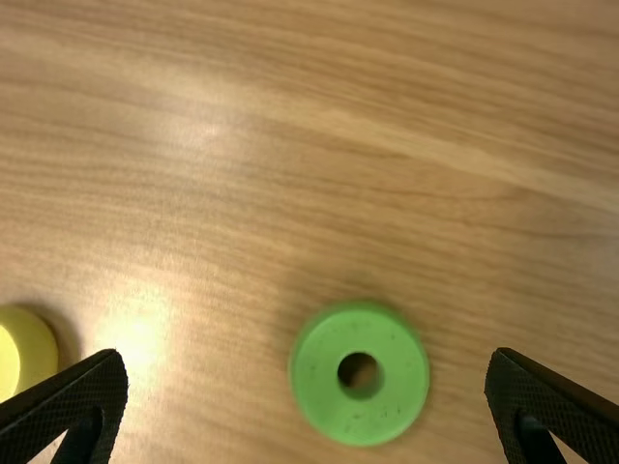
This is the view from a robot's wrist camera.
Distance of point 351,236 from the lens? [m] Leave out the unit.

0.161

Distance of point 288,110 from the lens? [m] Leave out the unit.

0.170

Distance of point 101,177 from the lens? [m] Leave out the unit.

0.171

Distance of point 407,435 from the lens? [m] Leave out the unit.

0.150

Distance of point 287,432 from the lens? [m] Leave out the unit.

0.152

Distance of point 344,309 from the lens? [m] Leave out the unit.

0.140

